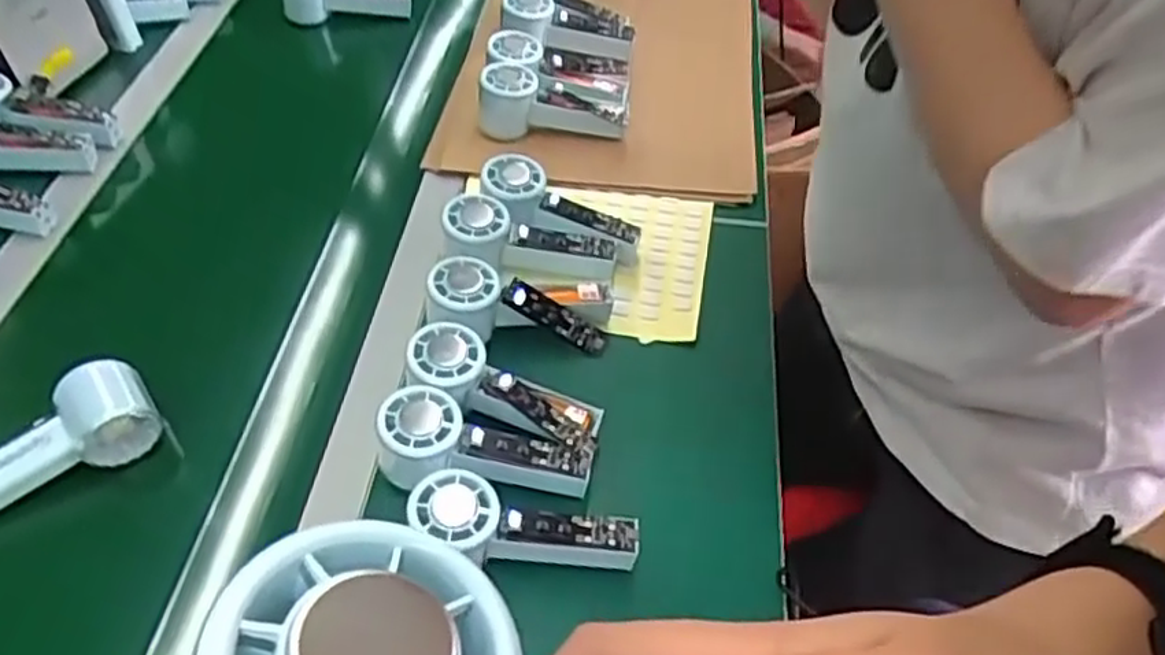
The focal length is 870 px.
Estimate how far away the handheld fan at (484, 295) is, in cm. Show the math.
Opposite edges: (426, 282), (606, 342)
True size ~ 15.5 cm
Size in pixels = sqrt((606 - 426)**2 + (342 - 282)**2) = 190 px
Depth = focal length * true size / size in pixels = 870 * 15.5 / 190 = 71.0 cm
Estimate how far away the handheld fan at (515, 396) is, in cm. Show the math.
Opposite edges: (409, 342), (599, 429)
True size ~ 15.5 cm
Size in pixels = sqrt((599 - 409)**2 + (429 - 342)**2) = 209 px
Depth = focal length * true size / size in pixels = 870 * 15.5 / 209 = 64.5 cm
